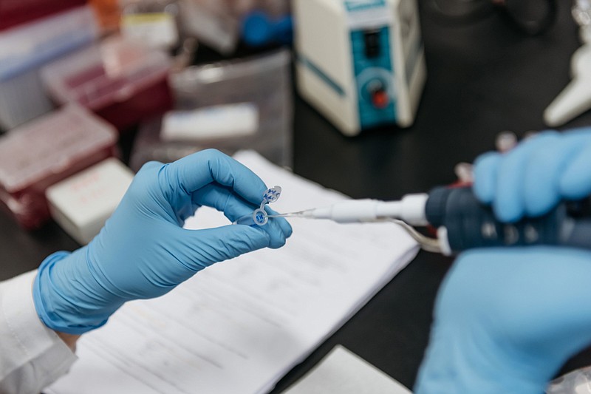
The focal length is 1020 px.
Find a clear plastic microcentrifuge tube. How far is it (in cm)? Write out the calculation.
Pixel: (261, 211)
Edge pixels: (246, 225), (281, 188)
Size in pixels = sqrt((281 - 246)**2 + (225 - 188)**2) = 51 px
True size ~ 3.1 cm
Depth = focal length * true size / size in pixels = 1020 * 3.1 / 51 = 62.0 cm
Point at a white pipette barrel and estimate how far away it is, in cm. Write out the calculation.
Pixel: (373, 211)
Edge pixels: (301, 214), (423, 208)
Size in pixels = sqrt((423 - 301)**2 + (214 - 208)**2) = 122 px
True size ~ 7.3 cm
Depth = focal length * true size / size in pixels = 1020 * 7.3 / 122 = 61.0 cm
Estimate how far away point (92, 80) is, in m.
0.872
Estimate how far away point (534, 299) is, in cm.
55.8
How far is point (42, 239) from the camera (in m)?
0.780
